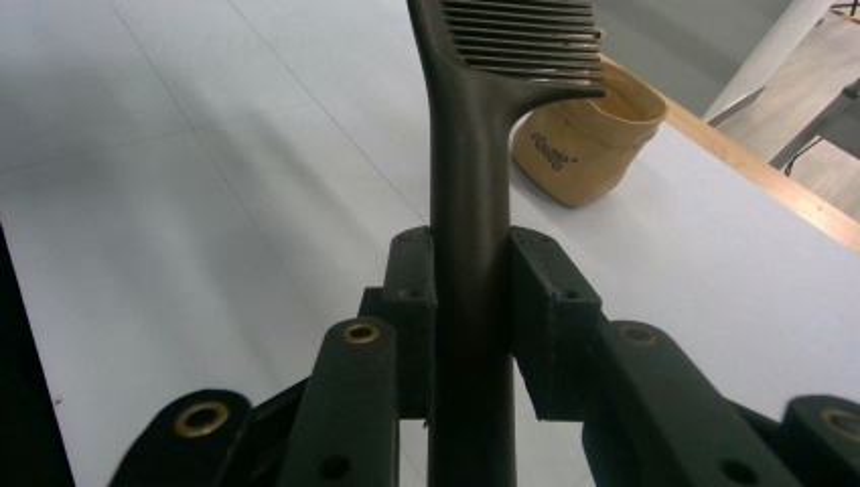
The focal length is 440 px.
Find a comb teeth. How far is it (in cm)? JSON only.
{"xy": [520, 39], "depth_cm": 9.4}
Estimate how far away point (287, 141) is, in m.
0.308
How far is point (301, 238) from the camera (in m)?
0.257
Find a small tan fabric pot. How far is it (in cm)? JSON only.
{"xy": [581, 136], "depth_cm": 28.1}
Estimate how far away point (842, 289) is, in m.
0.324
